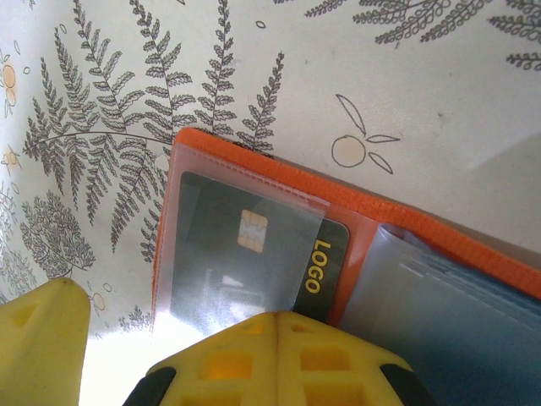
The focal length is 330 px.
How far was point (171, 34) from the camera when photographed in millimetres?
103

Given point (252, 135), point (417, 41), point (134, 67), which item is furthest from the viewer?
point (134, 67)

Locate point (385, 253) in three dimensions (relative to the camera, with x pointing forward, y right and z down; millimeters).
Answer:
(76, 26, 12)

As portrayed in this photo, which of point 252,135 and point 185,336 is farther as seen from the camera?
point 185,336

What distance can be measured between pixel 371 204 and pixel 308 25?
4.6cm

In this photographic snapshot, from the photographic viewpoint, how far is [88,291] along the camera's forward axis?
16.5 cm

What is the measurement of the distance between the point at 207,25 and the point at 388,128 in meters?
0.061

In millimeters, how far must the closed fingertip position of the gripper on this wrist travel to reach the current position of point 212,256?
31

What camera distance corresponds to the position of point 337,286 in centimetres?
8.5

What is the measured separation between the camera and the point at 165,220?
0.119 metres

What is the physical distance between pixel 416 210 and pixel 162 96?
8.7 cm

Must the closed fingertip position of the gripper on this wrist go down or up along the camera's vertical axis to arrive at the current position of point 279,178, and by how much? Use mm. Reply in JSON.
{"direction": "up", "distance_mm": 42}

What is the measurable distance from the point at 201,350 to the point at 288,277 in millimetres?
32

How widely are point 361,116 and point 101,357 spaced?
0.580 feet

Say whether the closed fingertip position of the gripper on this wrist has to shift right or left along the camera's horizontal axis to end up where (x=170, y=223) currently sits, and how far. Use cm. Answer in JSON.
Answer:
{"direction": "left", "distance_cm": 3.8}

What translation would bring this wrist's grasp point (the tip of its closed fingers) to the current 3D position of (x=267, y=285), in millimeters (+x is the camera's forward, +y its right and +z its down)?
(4, -3, -11)

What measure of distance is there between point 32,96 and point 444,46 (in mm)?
176

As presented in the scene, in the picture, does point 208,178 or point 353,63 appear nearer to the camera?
point 353,63

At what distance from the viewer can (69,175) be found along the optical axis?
0.501 feet

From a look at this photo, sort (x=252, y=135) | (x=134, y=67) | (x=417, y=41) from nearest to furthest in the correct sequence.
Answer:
(x=417, y=41) → (x=252, y=135) → (x=134, y=67)

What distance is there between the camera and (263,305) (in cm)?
9.9

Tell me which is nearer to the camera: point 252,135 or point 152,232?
point 252,135

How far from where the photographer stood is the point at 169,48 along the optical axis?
10.5cm

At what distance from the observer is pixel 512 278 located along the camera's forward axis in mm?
65

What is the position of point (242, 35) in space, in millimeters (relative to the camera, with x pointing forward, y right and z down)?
(90, -8, -46)

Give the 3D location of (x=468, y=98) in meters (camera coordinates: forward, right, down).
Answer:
(0.065, 0.039, -0.021)

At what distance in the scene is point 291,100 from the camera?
0.282ft
